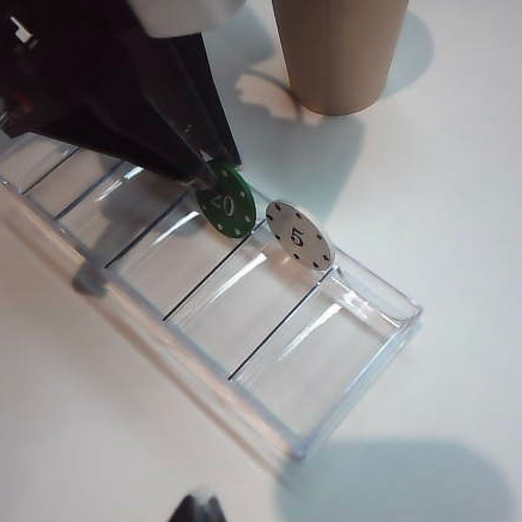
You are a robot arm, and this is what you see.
Fingertips: closer than 10 cm to the green chip? (yes/no)
Answer: No
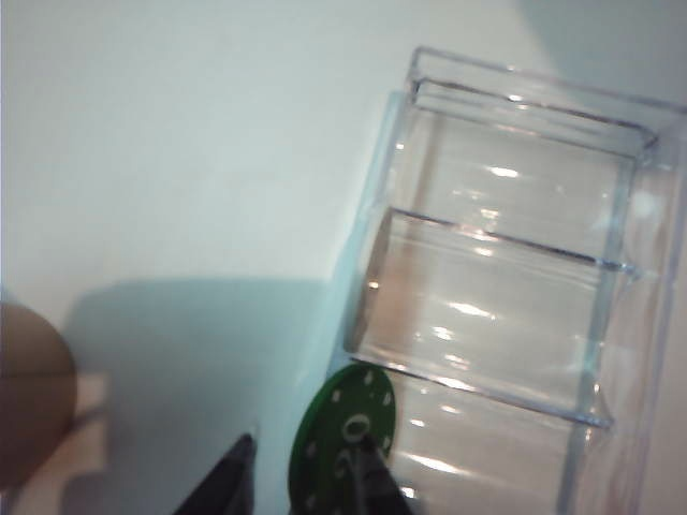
Fingertips: closer than 1 cm to the green chip? (yes/no)
Answer: No
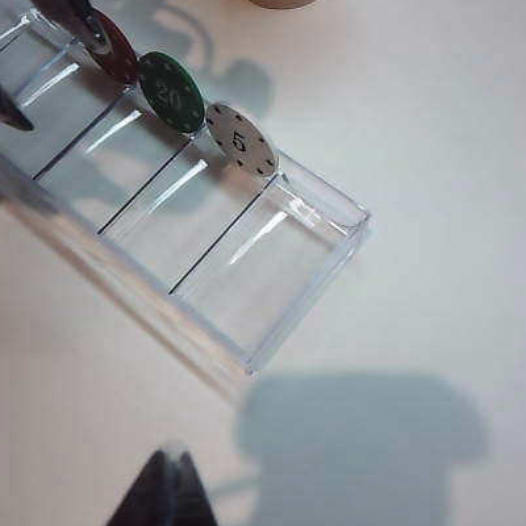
Fingertips: closer than 30 cm to the green chip? (yes/no)
Answer: Yes
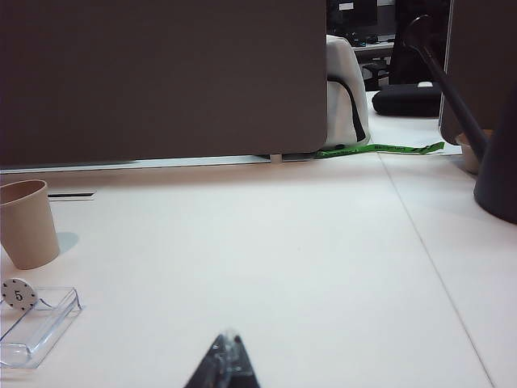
Fingertips: closer than 30 cm to the cup at x=27, y=230? (yes/no)
Answer: No
